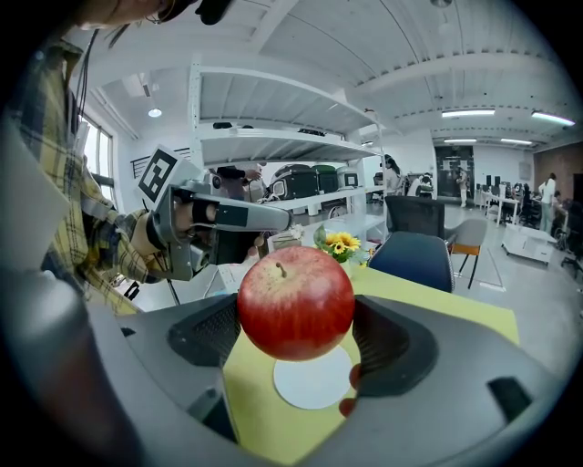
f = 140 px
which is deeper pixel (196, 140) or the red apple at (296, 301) pixel (196, 140)
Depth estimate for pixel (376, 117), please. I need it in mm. 1330
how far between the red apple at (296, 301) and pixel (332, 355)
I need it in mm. 287
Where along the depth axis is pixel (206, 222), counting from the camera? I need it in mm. 136
